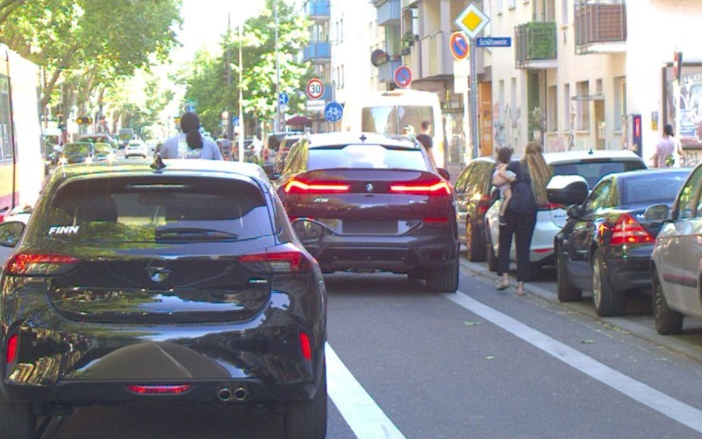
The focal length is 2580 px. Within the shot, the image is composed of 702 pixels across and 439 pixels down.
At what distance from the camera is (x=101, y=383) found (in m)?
12.2

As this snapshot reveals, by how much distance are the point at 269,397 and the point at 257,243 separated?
29.4 inches

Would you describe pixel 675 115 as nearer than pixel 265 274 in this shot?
No

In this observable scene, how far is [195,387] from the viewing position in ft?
40.0

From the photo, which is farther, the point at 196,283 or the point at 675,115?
the point at 675,115

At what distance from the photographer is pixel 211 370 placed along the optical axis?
40.2 feet

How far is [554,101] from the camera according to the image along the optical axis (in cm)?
7493

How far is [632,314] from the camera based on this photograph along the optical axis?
23115 mm

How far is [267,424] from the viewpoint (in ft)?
41.3

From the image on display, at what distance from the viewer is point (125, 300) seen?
12360 mm

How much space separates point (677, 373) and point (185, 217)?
6.38 m

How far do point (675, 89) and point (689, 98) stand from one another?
35cm

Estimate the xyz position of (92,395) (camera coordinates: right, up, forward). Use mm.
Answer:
(-1227, -829, 12207)

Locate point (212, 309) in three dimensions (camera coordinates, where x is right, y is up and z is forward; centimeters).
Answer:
(-66, -42, 1223)

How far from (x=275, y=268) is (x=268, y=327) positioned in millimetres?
292

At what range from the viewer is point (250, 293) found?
12.4 meters

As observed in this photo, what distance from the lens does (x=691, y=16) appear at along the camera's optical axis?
184ft

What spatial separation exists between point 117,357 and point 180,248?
24.0 inches

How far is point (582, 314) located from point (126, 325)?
12.5 metres

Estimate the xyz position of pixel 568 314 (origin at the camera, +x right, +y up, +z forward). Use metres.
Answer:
(2.00, -0.87, 23.99)
